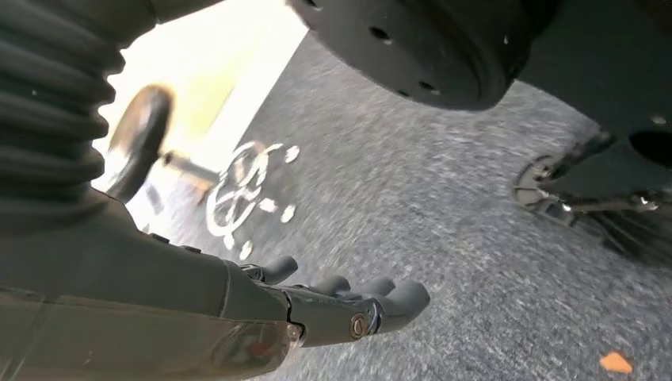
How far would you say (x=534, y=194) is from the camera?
0.471 meters

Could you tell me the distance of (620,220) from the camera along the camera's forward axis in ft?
1.280

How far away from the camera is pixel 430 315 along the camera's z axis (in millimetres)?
518

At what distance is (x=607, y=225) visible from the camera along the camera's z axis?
0.400 meters
